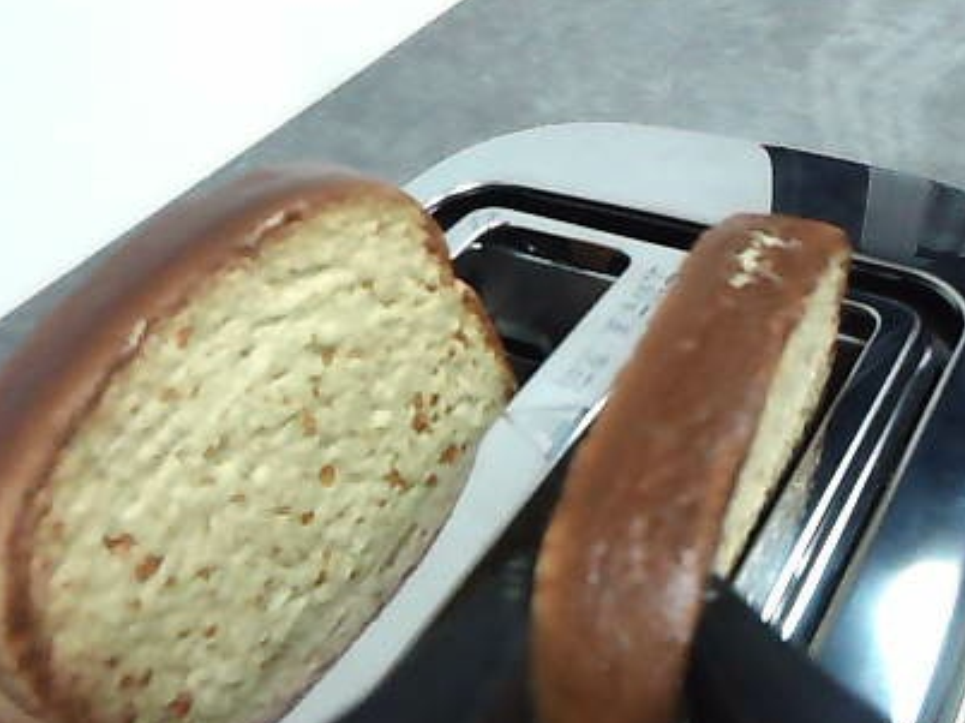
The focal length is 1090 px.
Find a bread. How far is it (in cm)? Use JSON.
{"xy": [193, 486], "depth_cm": 16.6}
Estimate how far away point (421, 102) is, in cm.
71.2
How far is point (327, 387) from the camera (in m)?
0.185
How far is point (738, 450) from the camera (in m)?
0.117
